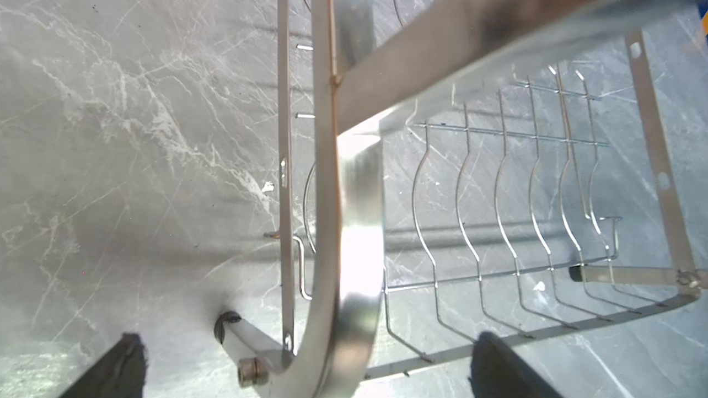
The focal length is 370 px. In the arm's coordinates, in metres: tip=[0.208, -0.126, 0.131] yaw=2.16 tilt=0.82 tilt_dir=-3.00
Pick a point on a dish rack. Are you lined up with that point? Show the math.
Dish rack: at (454, 93)
Going straight down, the gripper lands at: (308, 350)
Offset right in the picture ≈ 0.018 m
Offset up in the picture ≈ 0.055 m
Picture right, in the arm's axes = (cos(yaw), sin(yaw)) = (cos(2.16), sin(2.16)) = (-0.556, 0.831)
Picture up, in the arm's axes = (-sin(yaw), cos(yaw)) = (-0.831, -0.556)
Move = offset right * picture right + offset up * picture up = 0.018 * (-0.556, 0.831) + 0.055 * (-0.831, -0.556) = (-0.056, -0.016) m
Target = tip + move = (0.208, -0.126) + (-0.056, -0.016) = (0.152, -0.142) m
Distance to move = sqrt((-0.056)^2 + (-0.016)^2) = 0.058 m
Lined up (within 0.02 m)? 0.058 >= 0.02, so no
